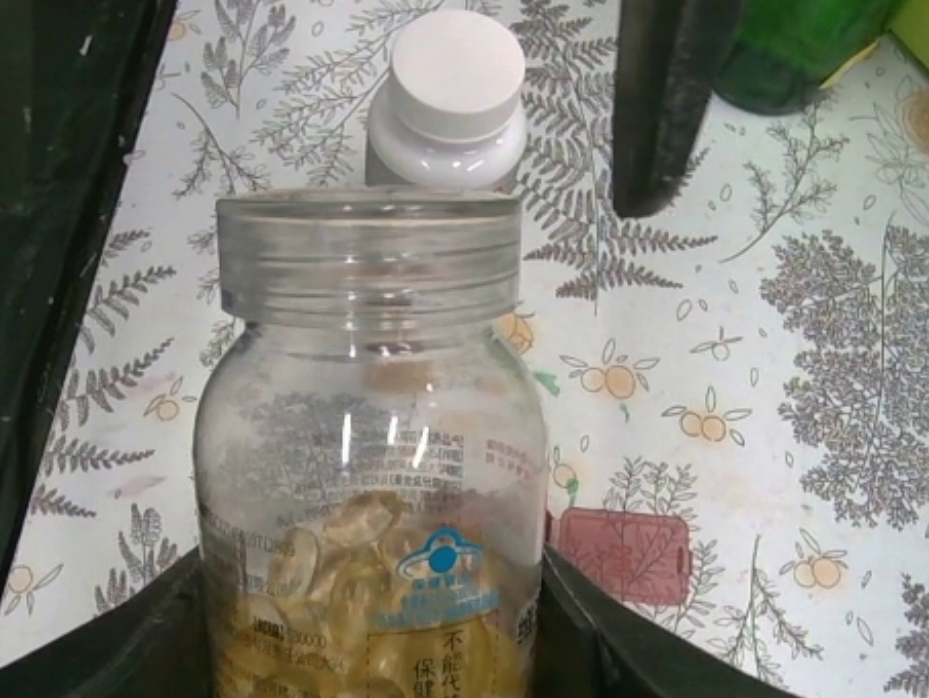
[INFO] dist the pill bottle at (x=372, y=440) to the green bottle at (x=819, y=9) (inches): 12
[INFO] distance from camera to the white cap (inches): 9
